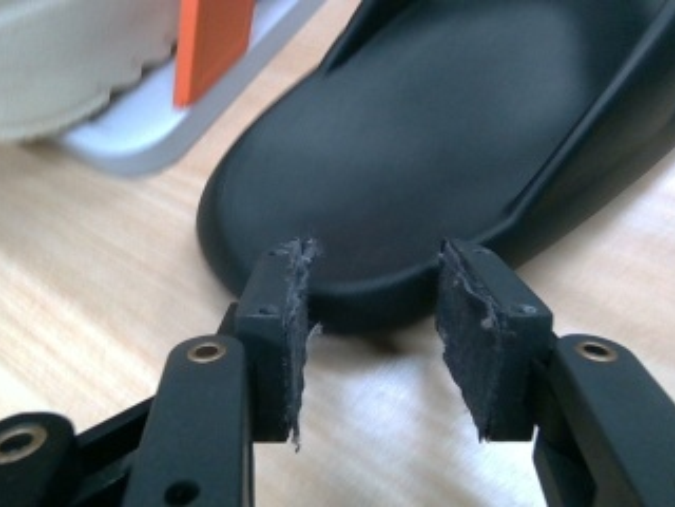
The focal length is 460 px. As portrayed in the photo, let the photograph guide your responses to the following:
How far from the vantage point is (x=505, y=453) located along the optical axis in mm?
112

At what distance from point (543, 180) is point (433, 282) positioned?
34 mm

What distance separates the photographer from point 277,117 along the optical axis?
0.534ft

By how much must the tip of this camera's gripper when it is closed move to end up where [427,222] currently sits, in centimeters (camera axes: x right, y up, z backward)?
(1.5, 1.7, -1.0)

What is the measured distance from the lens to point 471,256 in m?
0.092

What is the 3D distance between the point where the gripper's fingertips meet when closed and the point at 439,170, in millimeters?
46

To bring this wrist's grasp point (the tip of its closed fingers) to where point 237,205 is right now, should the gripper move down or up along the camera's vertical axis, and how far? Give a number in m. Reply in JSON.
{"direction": "up", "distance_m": 0.023}

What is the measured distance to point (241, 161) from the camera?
15.2cm

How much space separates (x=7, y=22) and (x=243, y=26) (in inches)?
2.93

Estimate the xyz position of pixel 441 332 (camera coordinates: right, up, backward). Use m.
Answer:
(0.023, -0.017, -0.099)

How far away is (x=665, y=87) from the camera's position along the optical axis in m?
0.120

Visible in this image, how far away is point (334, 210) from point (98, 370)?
0.083 metres

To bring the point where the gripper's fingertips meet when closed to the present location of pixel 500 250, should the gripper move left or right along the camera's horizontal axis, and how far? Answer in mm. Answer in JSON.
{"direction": "right", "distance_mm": 29}

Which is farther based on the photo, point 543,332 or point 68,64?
point 68,64

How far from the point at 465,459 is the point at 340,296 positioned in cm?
5.1

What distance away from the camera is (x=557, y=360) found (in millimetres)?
69

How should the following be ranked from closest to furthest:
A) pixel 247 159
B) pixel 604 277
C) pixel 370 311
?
pixel 370 311
pixel 604 277
pixel 247 159

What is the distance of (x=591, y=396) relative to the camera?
0.060 metres

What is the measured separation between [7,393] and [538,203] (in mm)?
152

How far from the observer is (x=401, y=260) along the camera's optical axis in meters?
0.113

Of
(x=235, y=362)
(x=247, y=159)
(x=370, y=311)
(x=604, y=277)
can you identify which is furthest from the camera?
(x=247, y=159)

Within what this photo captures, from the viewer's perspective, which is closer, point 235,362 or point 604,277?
point 235,362

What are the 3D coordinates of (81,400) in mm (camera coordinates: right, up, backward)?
(-72, -41, -128)

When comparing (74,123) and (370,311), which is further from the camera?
(74,123)

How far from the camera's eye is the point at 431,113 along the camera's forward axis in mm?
151

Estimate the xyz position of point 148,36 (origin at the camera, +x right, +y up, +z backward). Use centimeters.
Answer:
(-6.9, 7.9, -16.6)
